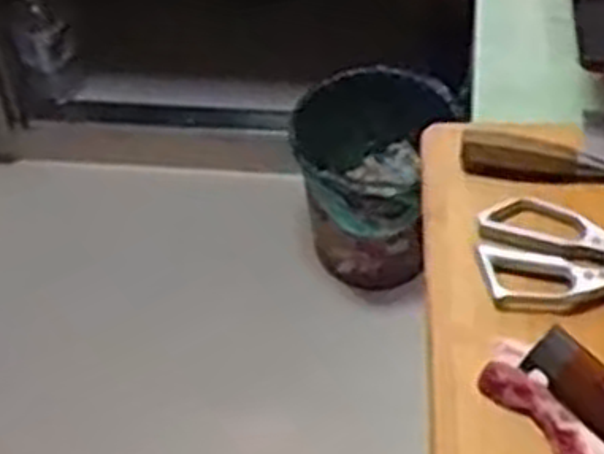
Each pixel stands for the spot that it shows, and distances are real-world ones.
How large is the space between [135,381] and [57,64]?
61.7 cm

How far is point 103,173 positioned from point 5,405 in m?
0.453

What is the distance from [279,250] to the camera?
7.071 ft

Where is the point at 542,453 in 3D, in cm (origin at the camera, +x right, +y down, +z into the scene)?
(15.8, 14.9, 74.6)

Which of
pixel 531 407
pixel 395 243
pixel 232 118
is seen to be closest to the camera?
pixel 531 407

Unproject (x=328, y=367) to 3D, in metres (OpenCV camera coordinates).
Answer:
(0.053, 0.274, 2.244)

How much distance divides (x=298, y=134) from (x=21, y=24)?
52.8cm

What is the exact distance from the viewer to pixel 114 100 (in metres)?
2.103

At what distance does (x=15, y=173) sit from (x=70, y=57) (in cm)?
25.8

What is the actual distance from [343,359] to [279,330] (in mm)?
135

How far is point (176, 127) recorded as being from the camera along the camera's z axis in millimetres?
2096

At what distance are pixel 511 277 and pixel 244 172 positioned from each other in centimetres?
128.2

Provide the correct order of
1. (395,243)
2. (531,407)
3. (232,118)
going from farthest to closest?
(232,118) → (395,243) → (531,407)

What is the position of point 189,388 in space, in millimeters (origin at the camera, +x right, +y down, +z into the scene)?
(-216, 310, 2247)

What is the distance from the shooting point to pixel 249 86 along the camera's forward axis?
2100mm

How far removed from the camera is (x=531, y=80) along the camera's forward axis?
1169 mm

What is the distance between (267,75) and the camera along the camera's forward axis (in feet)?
6.833

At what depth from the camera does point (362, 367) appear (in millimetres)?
2194

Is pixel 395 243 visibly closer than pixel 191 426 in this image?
Yes

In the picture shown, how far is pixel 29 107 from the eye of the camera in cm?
210.9

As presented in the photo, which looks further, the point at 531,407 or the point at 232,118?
the point at 232,118

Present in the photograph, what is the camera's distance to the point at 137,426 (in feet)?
7.311

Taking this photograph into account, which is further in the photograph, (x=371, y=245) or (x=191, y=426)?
(x=191, y=426)
